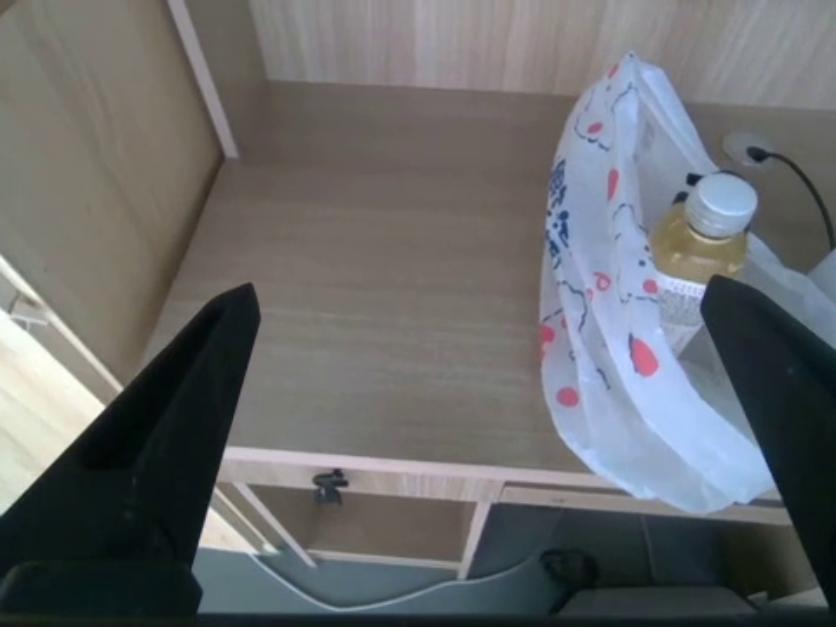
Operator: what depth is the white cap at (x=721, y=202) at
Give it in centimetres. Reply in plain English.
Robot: The white cap at (x=721, y=202) appears at a camera distance of 33.9 cm.
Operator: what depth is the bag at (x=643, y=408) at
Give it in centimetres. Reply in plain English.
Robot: The bag at (x=643, y=408) appears at a camera distance of 38.0 cm.
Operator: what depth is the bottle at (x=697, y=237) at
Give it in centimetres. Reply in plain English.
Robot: The bottle at (x=697, y=237) appears at a camera distance of 35.9 cm.
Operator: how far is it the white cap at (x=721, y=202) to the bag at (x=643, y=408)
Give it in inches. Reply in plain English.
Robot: Between the white cap at (x=721, y=202) and the bag at (x=643, y=408), the distance is 5.4 in.
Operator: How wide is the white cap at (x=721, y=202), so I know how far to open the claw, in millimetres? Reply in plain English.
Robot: The span of the white cap at (x=721, y=202) from edge to edge is 37 mm.
